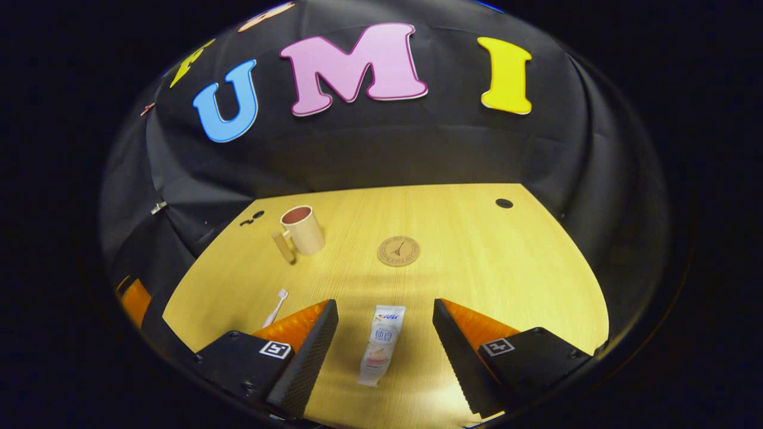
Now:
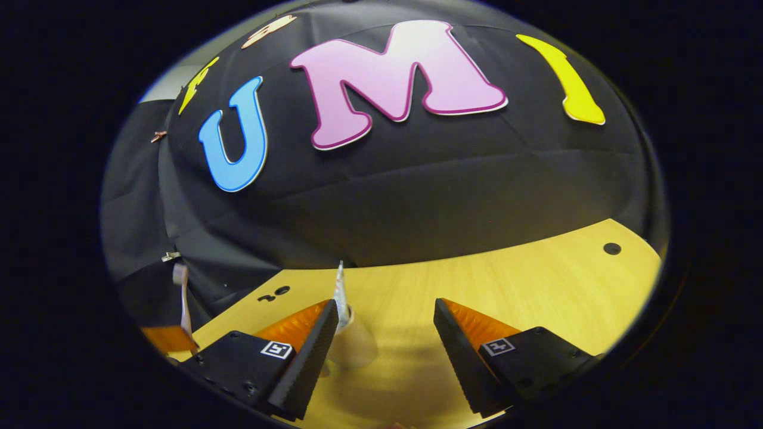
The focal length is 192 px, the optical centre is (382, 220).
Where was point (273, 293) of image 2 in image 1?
[251, 217]
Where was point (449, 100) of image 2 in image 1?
[384, 90]
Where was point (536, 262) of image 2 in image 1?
[434, 197]
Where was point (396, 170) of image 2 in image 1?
[343, 130]
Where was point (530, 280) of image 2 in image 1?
[425, 206]
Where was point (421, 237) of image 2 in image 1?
[357, 172]
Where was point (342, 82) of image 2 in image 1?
[316, 73]
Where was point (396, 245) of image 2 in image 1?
[340, 177]
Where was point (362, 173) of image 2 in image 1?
[321, 131]
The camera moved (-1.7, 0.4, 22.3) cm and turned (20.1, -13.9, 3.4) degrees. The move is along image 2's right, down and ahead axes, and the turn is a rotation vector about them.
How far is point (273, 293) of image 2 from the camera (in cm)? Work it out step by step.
Match in image 1: (251, 217)
Lens distortion: too large to triangulate
Estimated depth ≈ 43.8 cm
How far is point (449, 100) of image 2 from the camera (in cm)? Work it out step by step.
Match in image 1: (384, 90)
Lens distortion: too large to triangulate
Estimated depth ≈ 24.4 cm
